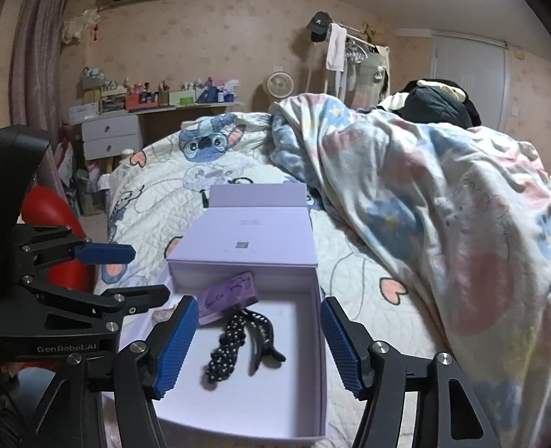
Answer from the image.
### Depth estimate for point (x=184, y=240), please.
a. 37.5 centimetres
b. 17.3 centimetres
a.

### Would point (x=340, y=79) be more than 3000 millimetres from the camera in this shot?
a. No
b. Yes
a.

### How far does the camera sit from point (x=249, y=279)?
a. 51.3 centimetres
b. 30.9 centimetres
b.

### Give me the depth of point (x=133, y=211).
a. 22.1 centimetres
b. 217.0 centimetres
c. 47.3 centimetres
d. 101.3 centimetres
c.

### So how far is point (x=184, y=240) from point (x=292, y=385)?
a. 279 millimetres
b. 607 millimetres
a.

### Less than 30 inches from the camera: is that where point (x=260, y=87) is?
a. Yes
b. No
b.

